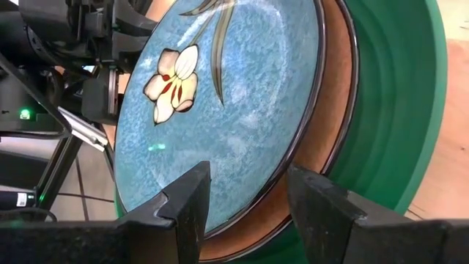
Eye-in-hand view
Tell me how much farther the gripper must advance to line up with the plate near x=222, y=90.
69 mm more.
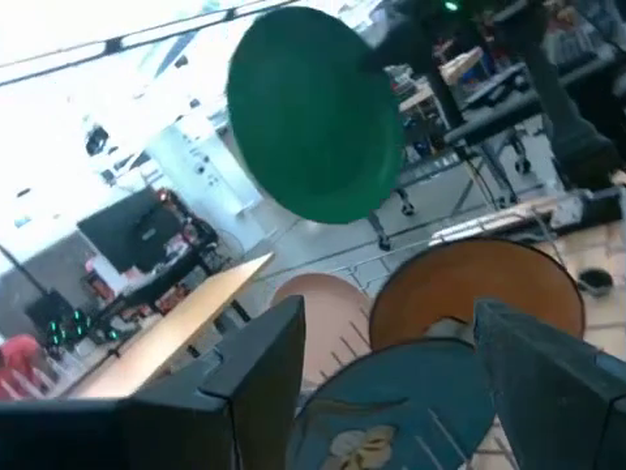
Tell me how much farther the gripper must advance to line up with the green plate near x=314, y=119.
413 mm more.
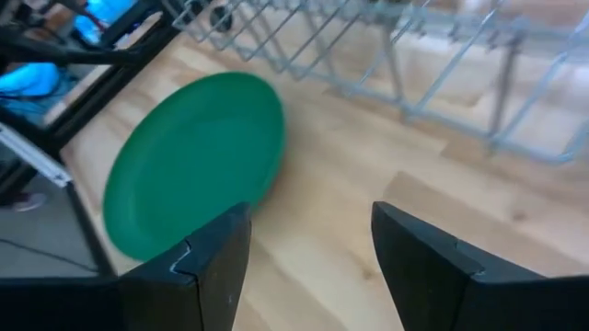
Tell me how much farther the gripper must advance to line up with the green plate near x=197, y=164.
260 mm more.
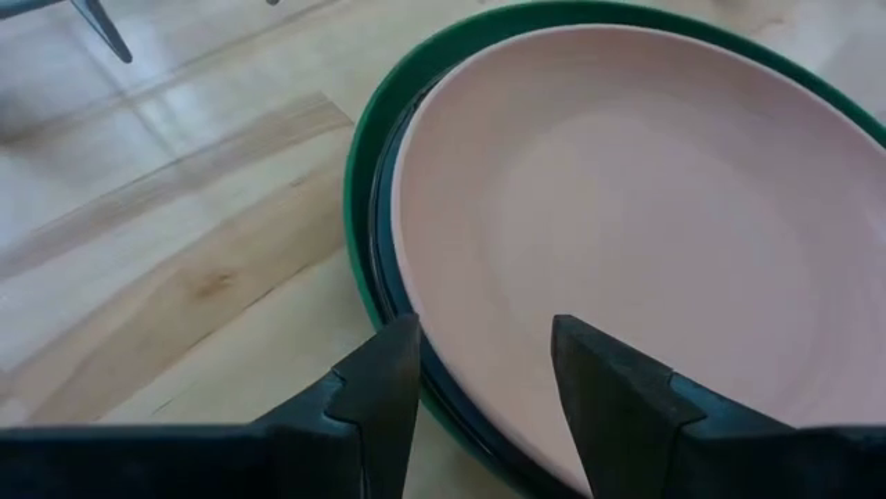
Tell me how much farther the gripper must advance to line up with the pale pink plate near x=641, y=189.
98 mm more.
